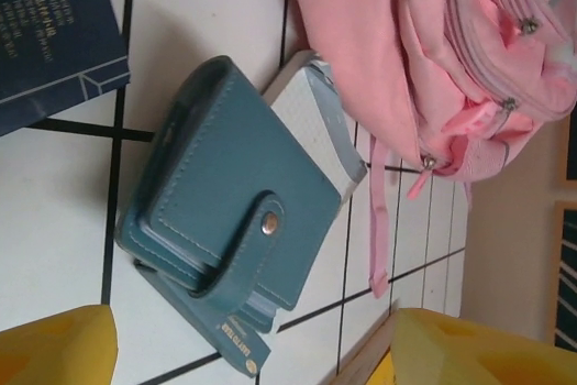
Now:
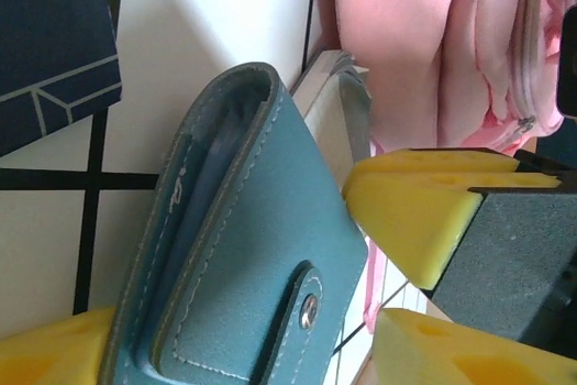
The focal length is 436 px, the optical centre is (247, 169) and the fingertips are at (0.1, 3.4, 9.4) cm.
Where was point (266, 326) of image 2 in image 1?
[233, 226]
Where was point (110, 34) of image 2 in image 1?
[122, 44]
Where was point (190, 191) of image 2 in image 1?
[176, 135]
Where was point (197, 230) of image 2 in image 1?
[176, 154]
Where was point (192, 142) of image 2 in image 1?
[180, 107]
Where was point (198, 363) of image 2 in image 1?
[177, 231]
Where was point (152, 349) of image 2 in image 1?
[146, 215]
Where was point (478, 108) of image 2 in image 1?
[441, 91]
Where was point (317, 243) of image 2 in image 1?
[279, 179]
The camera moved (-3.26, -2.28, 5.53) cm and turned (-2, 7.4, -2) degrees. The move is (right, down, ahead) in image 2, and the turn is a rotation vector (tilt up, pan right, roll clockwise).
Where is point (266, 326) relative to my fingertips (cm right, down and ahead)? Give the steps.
In image 1: (233, 226)
Lens distortion: small
With the camera's turn undone = (233, 226) rotated by (2, -7.4, 2) degrees = (175, 210)
Parallax in y = 210 − 326 = -116 px
Pixels from centre = 210 − 169 = 41 px
Depth = (focal length × move down − pixels from centre × move ahead) / parallax = (436 × (-2.28) − 41 × 5.53) / (-116) = (-994.08 − 226.73) / (-116) = -1220.81 / (-116) = 10.5 cm
Right of the camera = (x − centre x) × depth / focal length = (266 − 247) × 10.5 / 436 = 0.5 cm
Down from the camera = (y − centre y) × depth / focal length = (326 − 169) × 10.5 / 436 = 3.8 cm
Offset = (right, down, depth) − fingertips = (0.5, 3.8, 10.5) − (0.1, 3.4, 9.4) = (0.4, 0.4, 1.1) cm
Would the fingertips close on that exact spot? maybe
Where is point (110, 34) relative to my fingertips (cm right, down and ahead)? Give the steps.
In image 1: (122, 44)
Lens distortion: small
With the camera's turn undone = (122, 44) rotated by (2, -7.4, 2) degrees = (62, 15)
Parallax in x = 62 − 110 = -48 px
Pixels from centre = 62 − 247 = -185 px
Depth = (focal length × move right − pixels from centre × move ahead) / parallax = (436 × (-3.26) − (-185) × 5.53) / (-48) = (-1421.36 − (-1023.05)) / (-48) = -398.31 / (-48) = 8.3 cm
Right of the camera = (x − centre x) × depth / focal length = (110 − 247) × 8.3 / 436 = -2.6 cm
Down from the camera = (y − centre y) × depth / focal length = (34 − 169) × 8.3 / 436 = -2.6 cm
Offset = (right, down, depth) − fingertips = (-2.6, -2.6, 8.3) − (0.1, 3.4, 9.4) = (-2.7, -6.0, -1.1) cm
Would the fingertips close on that exact spot? no
